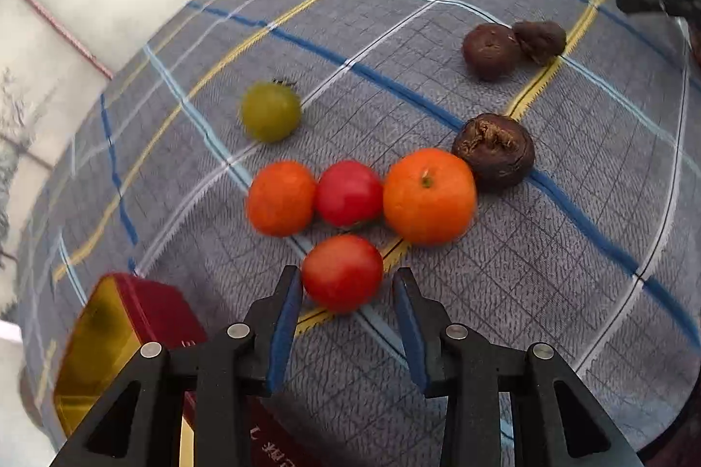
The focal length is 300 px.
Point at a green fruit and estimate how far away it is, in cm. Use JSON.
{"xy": [270, 110], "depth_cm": 15.7}
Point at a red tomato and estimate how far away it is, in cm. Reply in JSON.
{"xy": [343, 270], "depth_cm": 10.9}
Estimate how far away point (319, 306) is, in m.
0.124
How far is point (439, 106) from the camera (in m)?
0.157
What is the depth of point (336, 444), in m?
0.088
